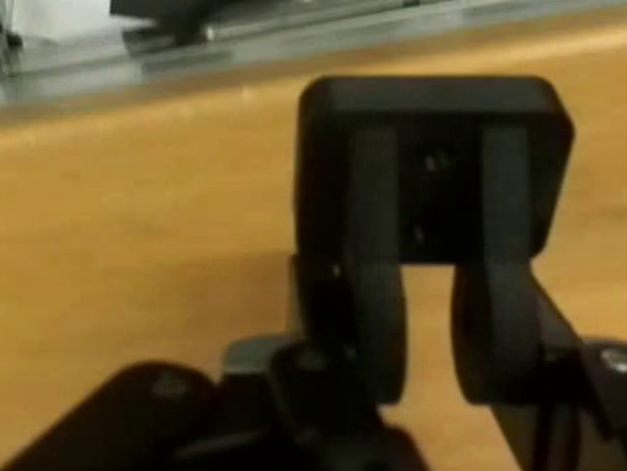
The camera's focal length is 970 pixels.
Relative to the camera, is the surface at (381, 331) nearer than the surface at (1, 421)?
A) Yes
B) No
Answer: A) Yes
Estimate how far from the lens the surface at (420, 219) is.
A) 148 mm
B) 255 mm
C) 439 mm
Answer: A) 148 mm
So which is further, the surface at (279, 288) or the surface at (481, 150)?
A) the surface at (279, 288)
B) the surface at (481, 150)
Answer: A) the surface at (279, 288)
